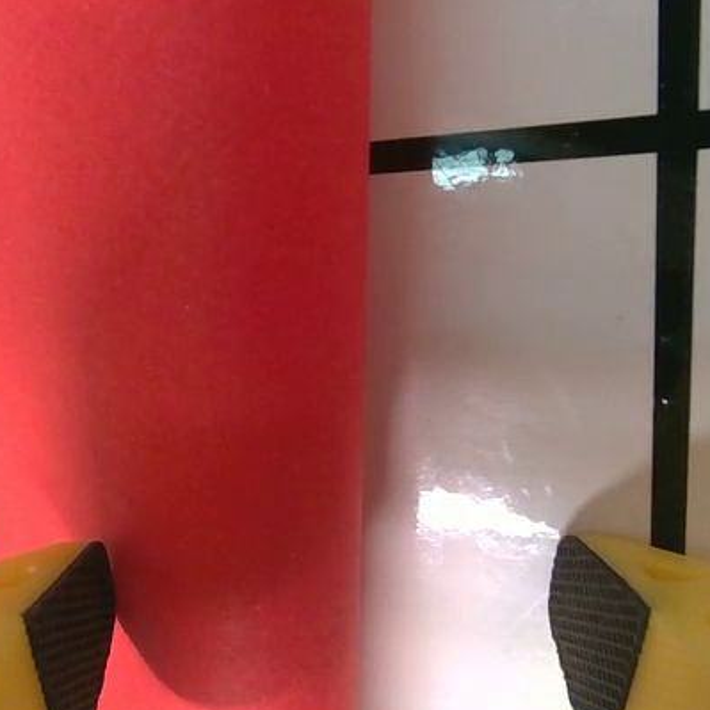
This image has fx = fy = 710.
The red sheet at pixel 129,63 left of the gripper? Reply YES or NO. YES
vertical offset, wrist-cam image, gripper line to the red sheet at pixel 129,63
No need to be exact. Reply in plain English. To line the gripper up with the red sheet at pixel 129,63 in its own frame, it must move 62 mm up.
